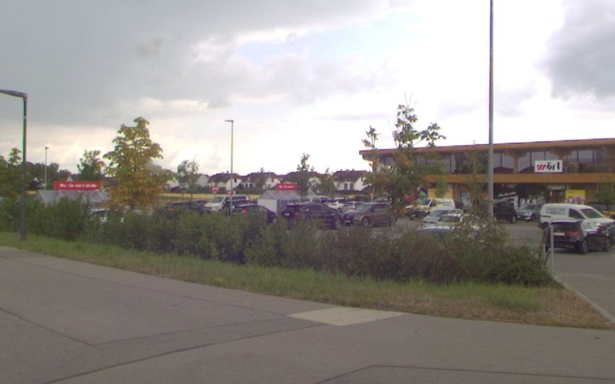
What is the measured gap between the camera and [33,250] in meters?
15.2

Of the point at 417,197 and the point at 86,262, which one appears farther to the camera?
the point at 417,197

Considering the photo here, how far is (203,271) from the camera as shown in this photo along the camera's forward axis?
34.9 ft

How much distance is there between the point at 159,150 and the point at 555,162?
52.2 meters

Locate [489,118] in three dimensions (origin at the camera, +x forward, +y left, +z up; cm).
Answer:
(1704, -497, 194)

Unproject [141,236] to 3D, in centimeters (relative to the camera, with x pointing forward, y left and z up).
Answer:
(1926, 514, -131)

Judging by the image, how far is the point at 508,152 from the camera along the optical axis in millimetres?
77132

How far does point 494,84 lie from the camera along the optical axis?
17047 millimetres

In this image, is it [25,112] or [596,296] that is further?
[25,112]

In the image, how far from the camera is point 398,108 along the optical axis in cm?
1529

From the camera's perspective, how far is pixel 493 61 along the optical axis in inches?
674

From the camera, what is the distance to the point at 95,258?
43.4 feet

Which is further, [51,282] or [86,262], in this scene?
[86,262]

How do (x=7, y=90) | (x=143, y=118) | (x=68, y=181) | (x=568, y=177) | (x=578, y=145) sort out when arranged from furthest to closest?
(x=578, y=145) → (x=568, y=177) → (x=68, y=181) → (x=143, y=118) → (x=7, y=90)

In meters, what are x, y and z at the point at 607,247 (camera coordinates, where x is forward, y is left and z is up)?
(28.53, -13.59, -2.40)

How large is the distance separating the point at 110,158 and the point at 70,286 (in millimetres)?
15434

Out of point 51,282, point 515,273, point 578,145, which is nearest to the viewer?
point 51,282

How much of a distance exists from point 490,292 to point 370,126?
6.29 m

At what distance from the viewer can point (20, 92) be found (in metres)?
16.8

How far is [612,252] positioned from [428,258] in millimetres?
21815

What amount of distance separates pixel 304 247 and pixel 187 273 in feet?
14.4

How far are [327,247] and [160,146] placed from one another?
13.1 m

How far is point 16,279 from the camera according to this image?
9811mm
